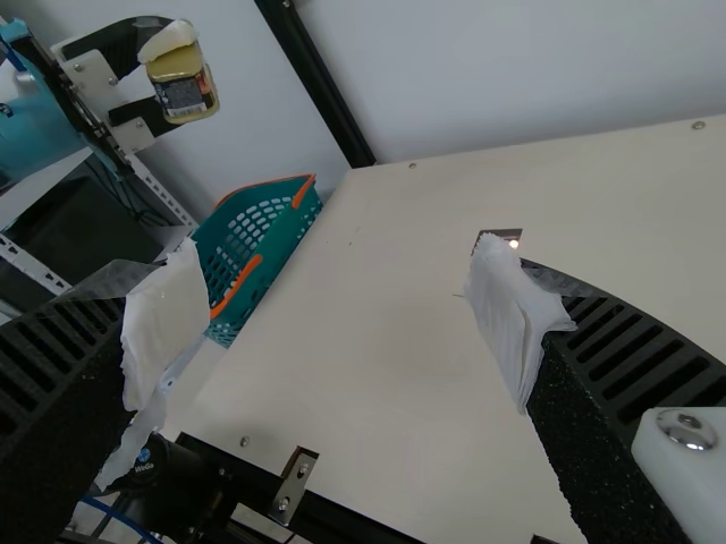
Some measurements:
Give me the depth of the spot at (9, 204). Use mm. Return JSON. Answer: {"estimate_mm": 1034}
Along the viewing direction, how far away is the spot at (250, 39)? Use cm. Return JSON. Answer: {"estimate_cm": 86.2}
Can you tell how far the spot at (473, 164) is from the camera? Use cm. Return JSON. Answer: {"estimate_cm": 75.8}
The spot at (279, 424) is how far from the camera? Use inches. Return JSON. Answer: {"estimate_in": 22.7}
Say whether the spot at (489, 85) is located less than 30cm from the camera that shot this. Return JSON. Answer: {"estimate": false}
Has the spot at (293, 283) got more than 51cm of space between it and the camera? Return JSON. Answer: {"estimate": true}
